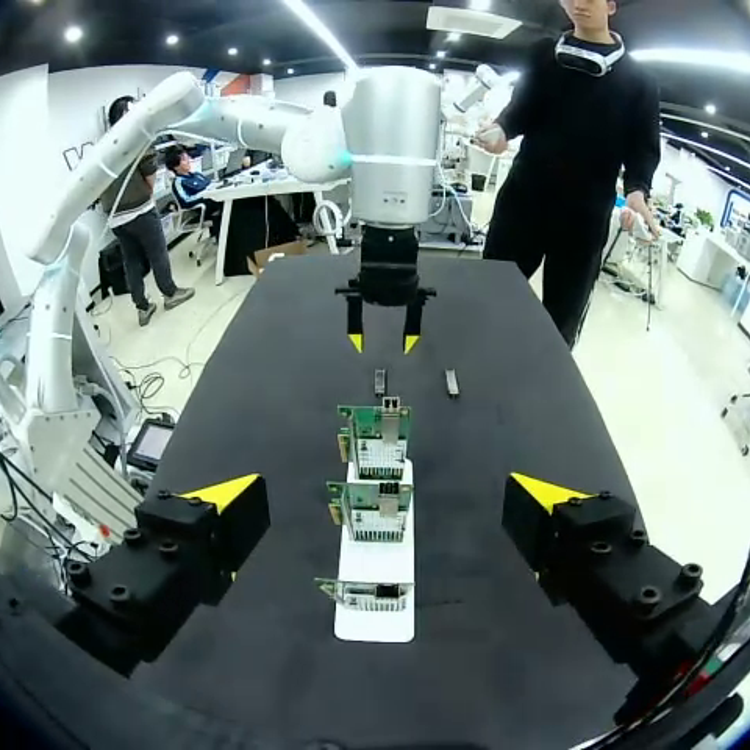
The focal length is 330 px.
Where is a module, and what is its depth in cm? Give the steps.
Location: (375, 433)
Edge pixels: (338, 438), (408, 438)
Apparent span = 408 − 338 = 70 px
Real span ≈ 6.8 cm
Depth = focal length × real span / apparent span = 330 × 6.8 / 70 = 32.1 cm
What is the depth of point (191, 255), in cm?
270.4
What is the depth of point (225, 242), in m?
2.12
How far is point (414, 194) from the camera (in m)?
0.33
